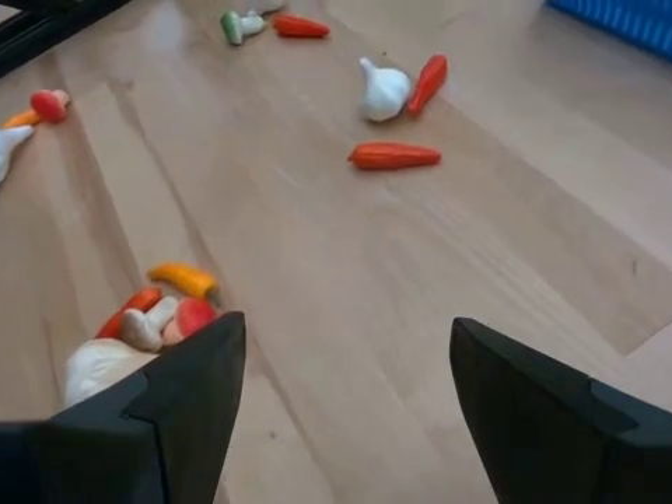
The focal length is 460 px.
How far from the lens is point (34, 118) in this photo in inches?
15.84

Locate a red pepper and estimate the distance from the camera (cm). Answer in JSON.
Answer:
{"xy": [426, 81], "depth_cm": 30.9}

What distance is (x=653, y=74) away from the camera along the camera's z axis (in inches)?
11.20

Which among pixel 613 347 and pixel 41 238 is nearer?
pixel 613 347

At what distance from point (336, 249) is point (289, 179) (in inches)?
2.65

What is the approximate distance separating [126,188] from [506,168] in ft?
0.874

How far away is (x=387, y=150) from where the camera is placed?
28.4cm

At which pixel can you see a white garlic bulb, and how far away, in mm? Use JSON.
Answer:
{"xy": [382, 91], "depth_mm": 294}

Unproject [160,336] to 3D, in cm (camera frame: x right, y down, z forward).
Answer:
(-9.9, 4.7, 24.8)

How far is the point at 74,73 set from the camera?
0.444m

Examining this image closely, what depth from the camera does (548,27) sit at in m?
0.326

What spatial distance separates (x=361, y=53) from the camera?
355mm

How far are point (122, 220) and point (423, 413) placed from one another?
0.243 meters

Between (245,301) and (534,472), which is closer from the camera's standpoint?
(534,472)

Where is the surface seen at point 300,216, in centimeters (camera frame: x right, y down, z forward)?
(-2.3, -2.3, 28.7)

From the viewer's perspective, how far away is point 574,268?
0.233 meters

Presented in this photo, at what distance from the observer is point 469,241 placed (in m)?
0.253

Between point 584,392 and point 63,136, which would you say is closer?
point 584,392

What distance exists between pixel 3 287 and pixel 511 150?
14.05 inches
